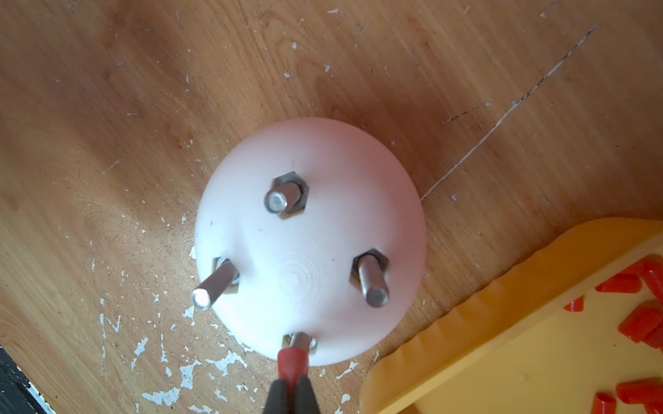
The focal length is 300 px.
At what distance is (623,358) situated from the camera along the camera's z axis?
0.760 feet

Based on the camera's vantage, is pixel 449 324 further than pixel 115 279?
No

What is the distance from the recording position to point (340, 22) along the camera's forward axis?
0.691ft

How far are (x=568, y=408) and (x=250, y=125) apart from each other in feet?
0.993

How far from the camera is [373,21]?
21.0cm

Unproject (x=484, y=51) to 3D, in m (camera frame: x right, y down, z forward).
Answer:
(0.095, -0.091, 0.212)

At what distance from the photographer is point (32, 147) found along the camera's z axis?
0.225m

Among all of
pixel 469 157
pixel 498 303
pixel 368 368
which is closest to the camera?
pixel 498 303

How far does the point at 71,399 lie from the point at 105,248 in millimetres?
156

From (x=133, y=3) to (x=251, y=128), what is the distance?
12.2 cm

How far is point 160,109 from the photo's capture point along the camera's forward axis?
219mm

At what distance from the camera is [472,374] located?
0.237 meters

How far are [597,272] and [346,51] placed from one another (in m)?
0.181

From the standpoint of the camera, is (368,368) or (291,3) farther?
(368,368)

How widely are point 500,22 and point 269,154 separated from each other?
0.589 ft

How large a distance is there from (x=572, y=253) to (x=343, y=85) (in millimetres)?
167

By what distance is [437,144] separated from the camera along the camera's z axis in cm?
21.9

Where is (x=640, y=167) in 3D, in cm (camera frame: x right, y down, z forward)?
(19.1, -2.2, 21.9)

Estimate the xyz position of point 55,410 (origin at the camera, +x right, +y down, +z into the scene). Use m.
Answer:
(-0.276, 0.190, 0.255)

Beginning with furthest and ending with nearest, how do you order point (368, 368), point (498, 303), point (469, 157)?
point (368, 368)
point (469, 157)
point (498, 303)

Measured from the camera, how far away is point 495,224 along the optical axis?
22.5 cm

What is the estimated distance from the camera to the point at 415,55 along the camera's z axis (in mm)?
212

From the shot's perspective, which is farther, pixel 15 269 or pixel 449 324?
pixel 15 269
